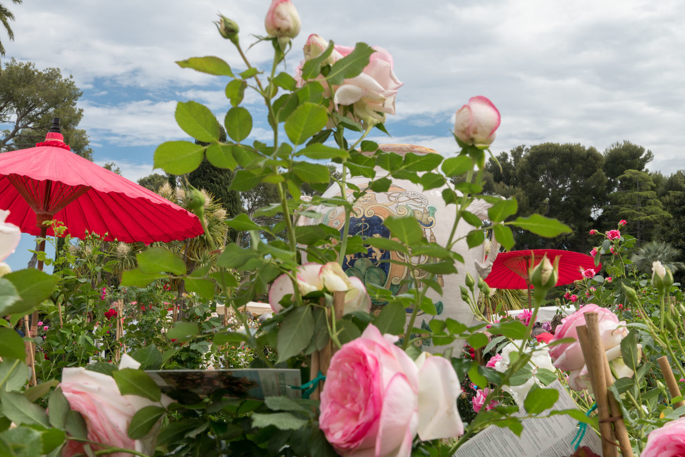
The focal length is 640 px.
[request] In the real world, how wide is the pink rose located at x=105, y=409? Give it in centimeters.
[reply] 10.2
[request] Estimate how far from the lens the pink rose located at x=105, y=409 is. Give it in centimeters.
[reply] 56.0
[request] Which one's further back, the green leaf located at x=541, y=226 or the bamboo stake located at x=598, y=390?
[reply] bamboo stake
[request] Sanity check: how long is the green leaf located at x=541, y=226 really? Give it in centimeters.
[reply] 6.1
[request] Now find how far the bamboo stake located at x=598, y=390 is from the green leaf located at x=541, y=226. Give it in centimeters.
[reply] 23.9
